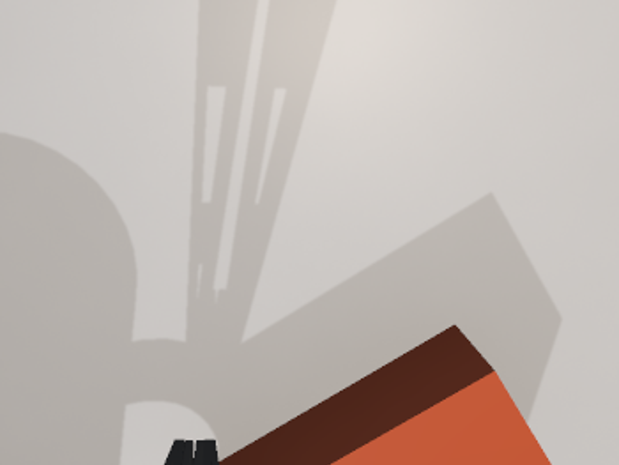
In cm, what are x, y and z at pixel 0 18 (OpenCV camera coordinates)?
(-7.0, -4.8, 12.2)

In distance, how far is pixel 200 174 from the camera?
0.449ft

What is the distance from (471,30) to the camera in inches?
5.32

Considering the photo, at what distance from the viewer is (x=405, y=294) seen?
0.151 metres

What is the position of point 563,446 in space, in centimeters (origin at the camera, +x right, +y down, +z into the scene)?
(6.9, 5.9, 16.8)

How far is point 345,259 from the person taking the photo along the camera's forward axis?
14.6 centimetres

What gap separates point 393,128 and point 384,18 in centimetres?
2.5

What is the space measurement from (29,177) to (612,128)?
0.141m

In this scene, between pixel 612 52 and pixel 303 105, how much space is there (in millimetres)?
74

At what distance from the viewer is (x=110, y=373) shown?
14.8 cm

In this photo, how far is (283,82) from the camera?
13.3 cm

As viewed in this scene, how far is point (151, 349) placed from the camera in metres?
0.147

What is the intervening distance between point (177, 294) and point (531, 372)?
3.78 inches

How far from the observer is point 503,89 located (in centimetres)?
14.0
